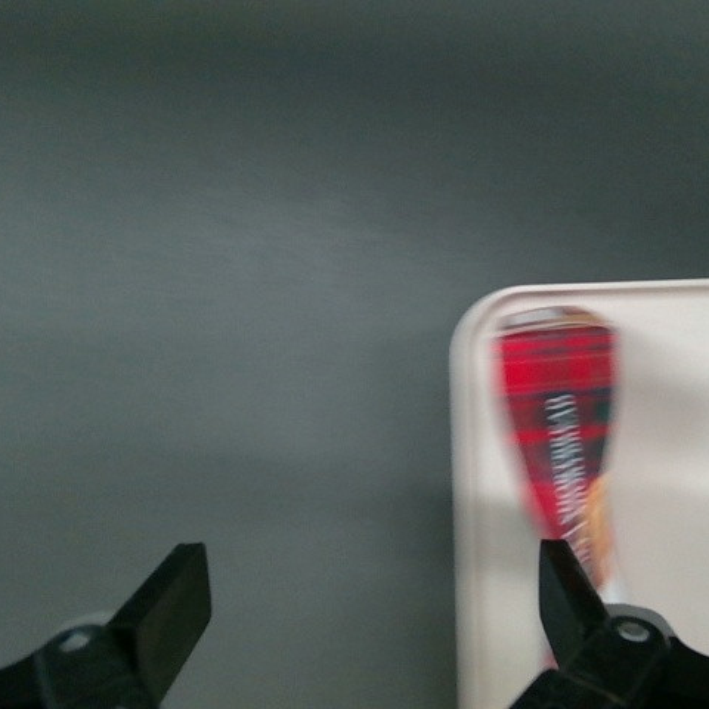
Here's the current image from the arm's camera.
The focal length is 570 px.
Q: Left/right offset of the box at (562, 429) with respect to the end effector?
A: 7.2 cm right.
